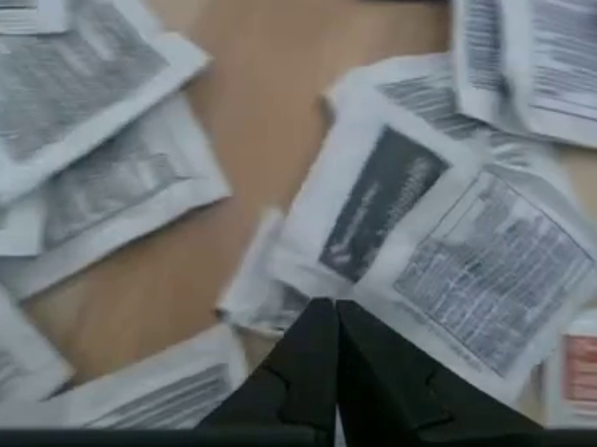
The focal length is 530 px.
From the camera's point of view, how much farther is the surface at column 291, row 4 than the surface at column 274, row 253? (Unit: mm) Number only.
24
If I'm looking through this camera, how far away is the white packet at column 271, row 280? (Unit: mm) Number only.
113
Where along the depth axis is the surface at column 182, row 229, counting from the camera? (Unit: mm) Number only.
120
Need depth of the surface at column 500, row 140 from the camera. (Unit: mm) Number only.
132
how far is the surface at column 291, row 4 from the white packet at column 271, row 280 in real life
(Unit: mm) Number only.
74
